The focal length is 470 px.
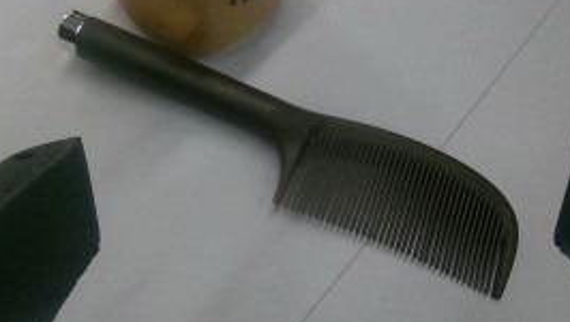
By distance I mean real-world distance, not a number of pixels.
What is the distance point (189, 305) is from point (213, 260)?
20mm

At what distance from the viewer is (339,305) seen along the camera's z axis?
0.18 metres

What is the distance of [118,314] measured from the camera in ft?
0.57

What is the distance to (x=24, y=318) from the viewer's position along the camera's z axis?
0.07m

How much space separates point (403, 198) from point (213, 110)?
9.2cm

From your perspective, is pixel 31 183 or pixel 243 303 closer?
pixel 31 183

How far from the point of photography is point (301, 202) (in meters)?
0.20

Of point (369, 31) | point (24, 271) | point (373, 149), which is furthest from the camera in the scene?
point (369, 31)

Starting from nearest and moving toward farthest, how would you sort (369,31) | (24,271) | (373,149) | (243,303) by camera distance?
(24,271), (243,303), (373,149), (369,31)

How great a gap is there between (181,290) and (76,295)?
3.9cm

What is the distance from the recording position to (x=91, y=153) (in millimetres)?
200

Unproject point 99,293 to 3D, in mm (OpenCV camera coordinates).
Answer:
(-71, 51, 177)

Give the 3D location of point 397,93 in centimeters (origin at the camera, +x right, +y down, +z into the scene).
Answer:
(5.5, -3.3, 23.0)

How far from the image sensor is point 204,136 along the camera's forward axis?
209 millimetres

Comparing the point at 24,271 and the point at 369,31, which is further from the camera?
the point at 369,31

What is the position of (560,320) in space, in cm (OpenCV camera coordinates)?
(11.8, 6.8, 19.0)

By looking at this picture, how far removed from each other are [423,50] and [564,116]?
80 mm

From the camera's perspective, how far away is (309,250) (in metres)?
0.19

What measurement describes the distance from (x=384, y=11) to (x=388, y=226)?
0.390 feet

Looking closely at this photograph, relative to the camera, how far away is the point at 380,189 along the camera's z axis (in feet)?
0.67

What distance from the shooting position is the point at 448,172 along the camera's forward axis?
206mm

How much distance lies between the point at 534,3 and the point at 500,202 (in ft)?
0.43

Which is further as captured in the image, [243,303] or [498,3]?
[498,3]
